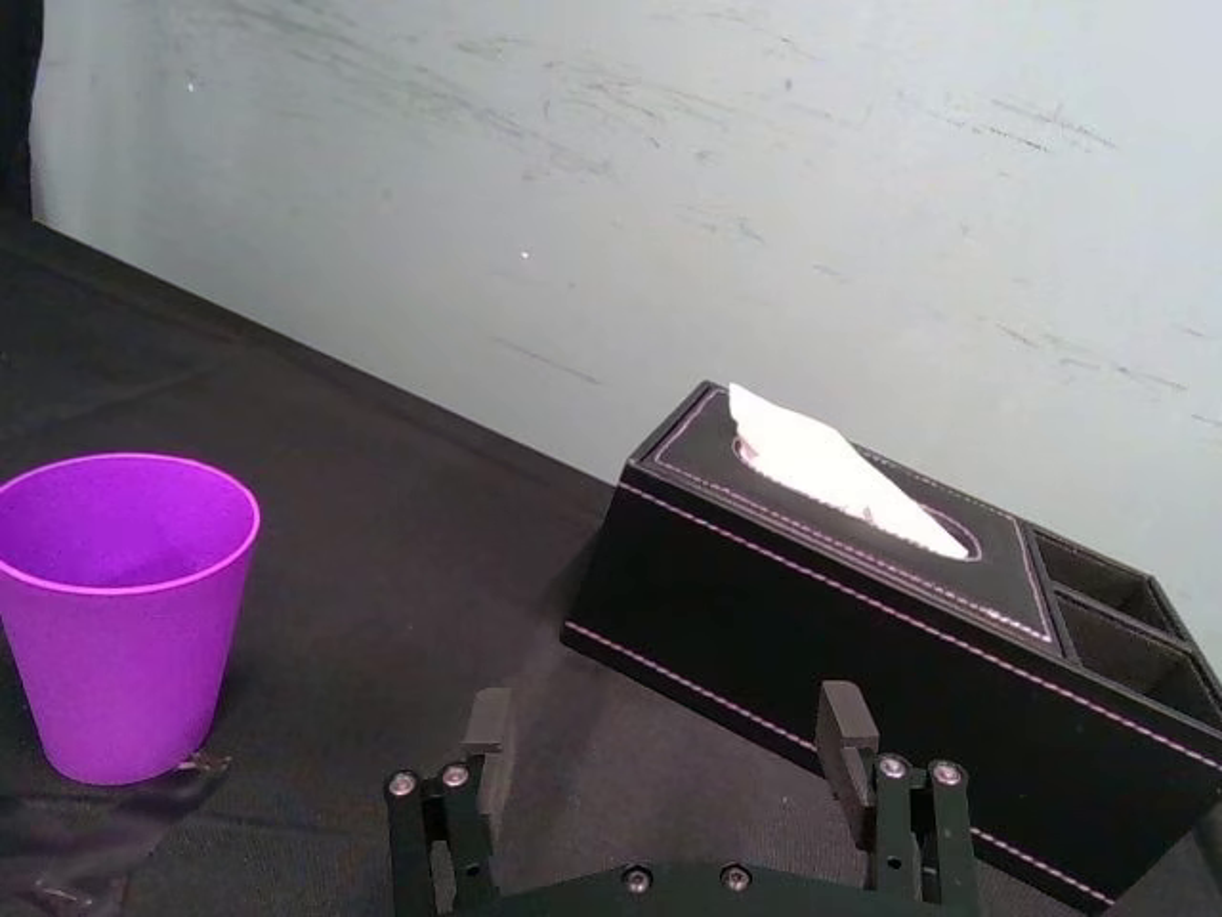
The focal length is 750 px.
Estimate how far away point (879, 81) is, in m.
0.562
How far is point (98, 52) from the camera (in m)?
0.781
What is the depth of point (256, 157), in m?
0.764
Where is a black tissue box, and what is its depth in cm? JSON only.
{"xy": [862, 621], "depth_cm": 27.9}
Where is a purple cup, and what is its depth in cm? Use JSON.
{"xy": [125, 610], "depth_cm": 17.8}
